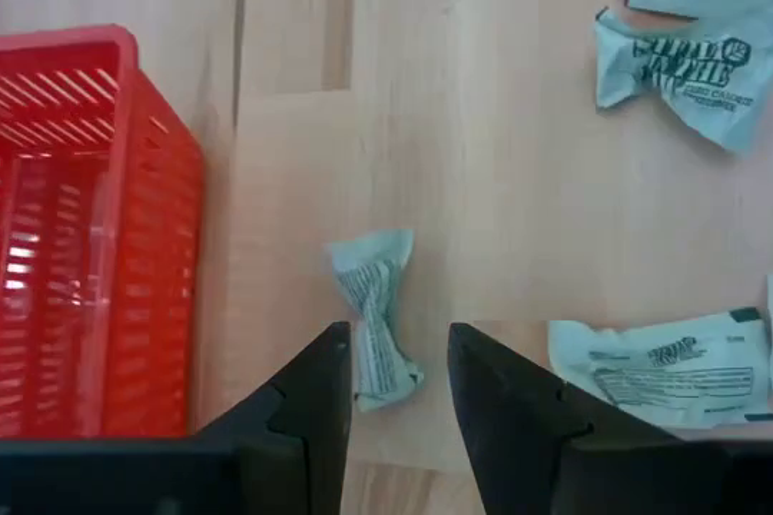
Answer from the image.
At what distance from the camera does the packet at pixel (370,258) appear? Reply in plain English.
Depth: 14.7 cm.
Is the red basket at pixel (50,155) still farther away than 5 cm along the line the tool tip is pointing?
yes
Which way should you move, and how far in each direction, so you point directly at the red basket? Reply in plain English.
Move 13.5 cm to the left and 3.3 cm up to align with the red basket.
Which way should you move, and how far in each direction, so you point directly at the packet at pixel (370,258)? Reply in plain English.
Translate 0.7 cm to the left and 0.6 cm up.
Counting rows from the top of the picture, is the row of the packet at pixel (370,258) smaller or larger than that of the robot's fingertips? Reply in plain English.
The row number is smaller for the packet at pixel (370,258).
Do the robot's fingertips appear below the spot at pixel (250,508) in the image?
No.
